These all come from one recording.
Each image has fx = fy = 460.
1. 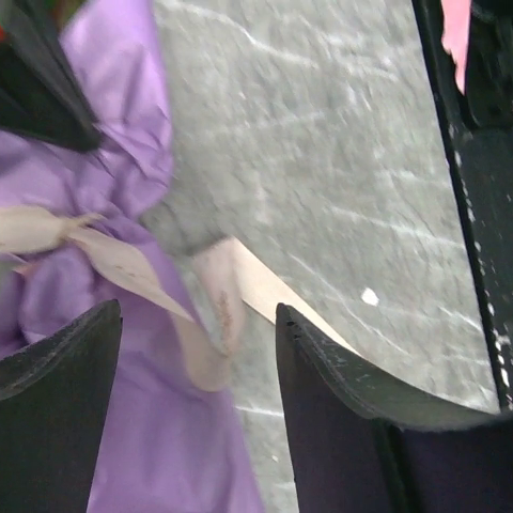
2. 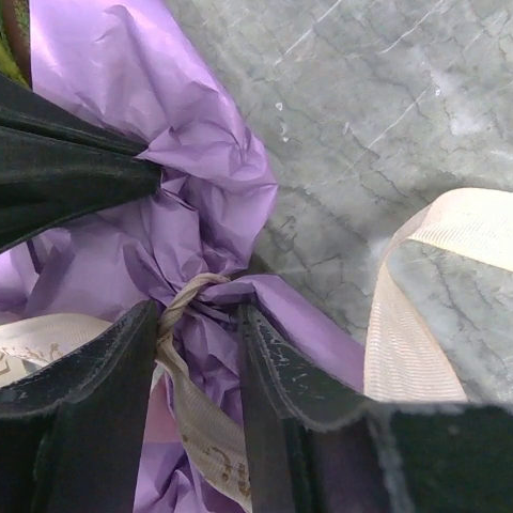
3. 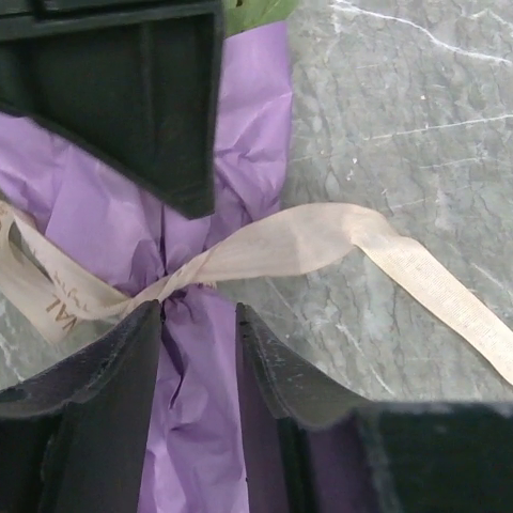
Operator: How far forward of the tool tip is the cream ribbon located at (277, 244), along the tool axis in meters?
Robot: About 0.045 m
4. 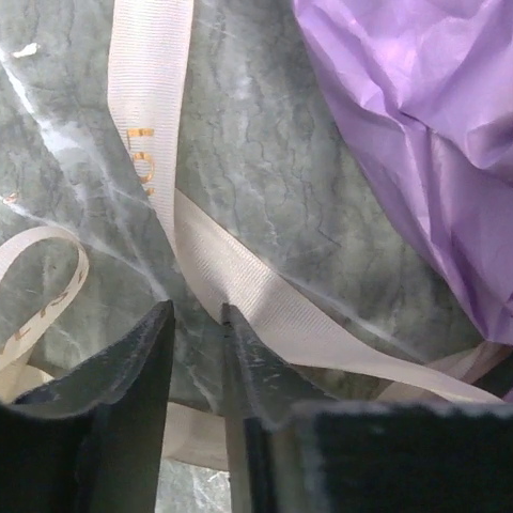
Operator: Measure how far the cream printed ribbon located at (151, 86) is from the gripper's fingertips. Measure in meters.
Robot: About 0.074 m
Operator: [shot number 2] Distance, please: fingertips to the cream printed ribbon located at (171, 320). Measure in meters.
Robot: About 0.009 m
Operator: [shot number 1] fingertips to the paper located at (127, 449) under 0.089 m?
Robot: No
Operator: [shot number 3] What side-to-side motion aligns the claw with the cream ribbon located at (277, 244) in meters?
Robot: Right 0.031 m
